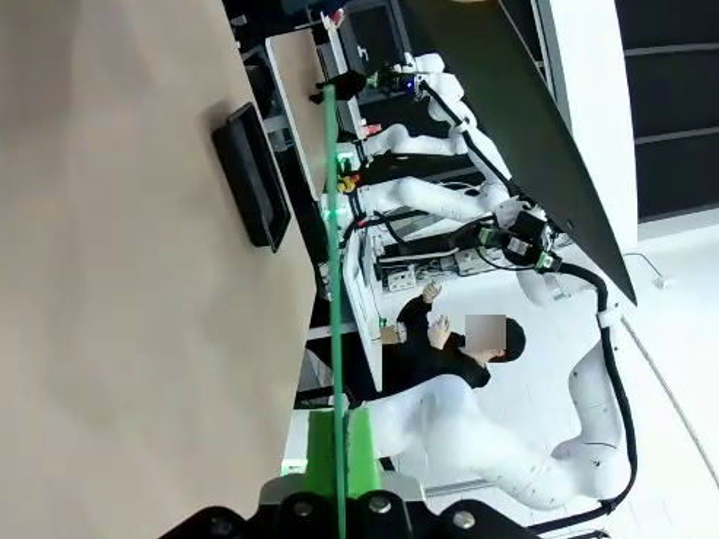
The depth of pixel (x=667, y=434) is 292 centimeters.
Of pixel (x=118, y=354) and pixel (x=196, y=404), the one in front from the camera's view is pixel (x=118, y=354).
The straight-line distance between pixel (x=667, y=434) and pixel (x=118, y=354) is 352 centimeters.
